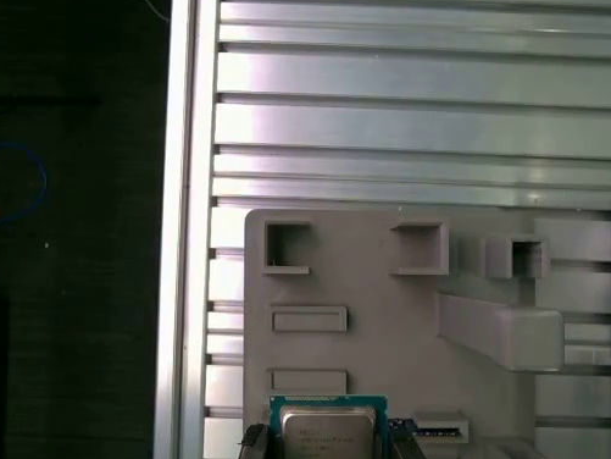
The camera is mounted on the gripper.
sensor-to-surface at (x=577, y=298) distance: 0.367 m.
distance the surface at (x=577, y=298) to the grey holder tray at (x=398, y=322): 0.141 m.
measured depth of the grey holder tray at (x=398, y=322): 0.356 m.
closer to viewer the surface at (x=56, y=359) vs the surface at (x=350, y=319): The surface at (x=350, y=319).
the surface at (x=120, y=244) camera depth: 1.205 m.
